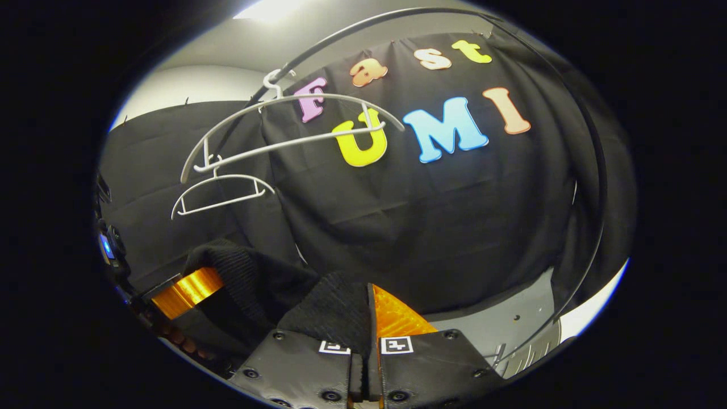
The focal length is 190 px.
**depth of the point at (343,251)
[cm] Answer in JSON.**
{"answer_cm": 95.1}

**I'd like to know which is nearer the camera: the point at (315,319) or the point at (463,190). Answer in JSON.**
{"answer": "point at (315,319)"}

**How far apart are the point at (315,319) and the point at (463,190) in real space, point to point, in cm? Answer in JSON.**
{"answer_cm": 80.0}

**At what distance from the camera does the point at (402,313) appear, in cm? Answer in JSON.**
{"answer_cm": 8.9}

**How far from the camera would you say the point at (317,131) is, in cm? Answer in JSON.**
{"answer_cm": 93.3}

